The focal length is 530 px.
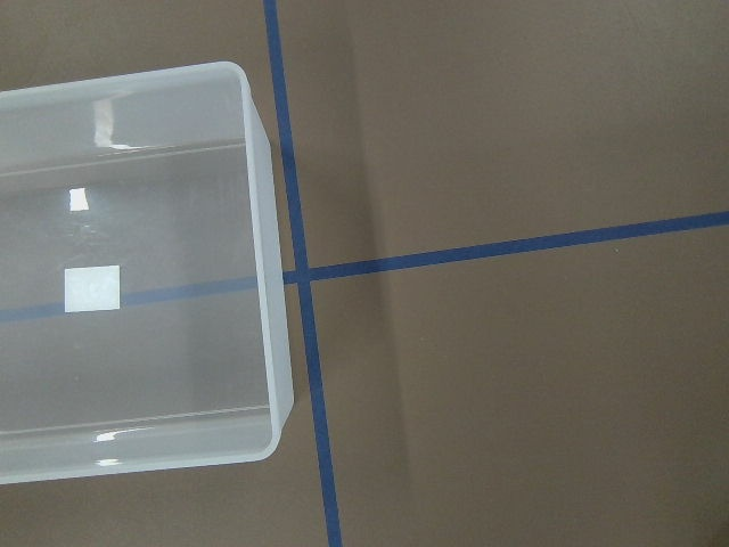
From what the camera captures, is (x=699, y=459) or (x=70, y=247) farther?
(x=70, y=247)

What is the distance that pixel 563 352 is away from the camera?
16.02 inches

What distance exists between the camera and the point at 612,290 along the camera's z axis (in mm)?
409

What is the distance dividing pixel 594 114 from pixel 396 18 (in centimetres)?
17.6

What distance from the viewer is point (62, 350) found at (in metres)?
0.422

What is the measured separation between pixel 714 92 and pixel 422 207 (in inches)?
9.82

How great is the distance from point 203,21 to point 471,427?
394mm

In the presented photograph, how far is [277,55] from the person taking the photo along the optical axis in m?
0.434

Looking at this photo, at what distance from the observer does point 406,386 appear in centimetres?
41.0

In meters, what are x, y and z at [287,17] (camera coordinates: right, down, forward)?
(-0.063, -0.213, 0.436)

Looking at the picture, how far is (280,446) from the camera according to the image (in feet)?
1.346

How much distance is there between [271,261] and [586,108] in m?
0.275

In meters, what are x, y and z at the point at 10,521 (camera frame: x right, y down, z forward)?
(-0.279, 0.194, 0.414)

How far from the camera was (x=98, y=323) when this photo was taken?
1.386 ft

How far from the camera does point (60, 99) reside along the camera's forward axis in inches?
13.47

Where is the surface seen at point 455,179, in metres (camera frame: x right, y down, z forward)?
(0.072, -0.077, 0.420)

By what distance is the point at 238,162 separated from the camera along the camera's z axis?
0.428 m

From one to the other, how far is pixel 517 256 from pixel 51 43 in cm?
42.5

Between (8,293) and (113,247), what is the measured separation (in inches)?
3.69
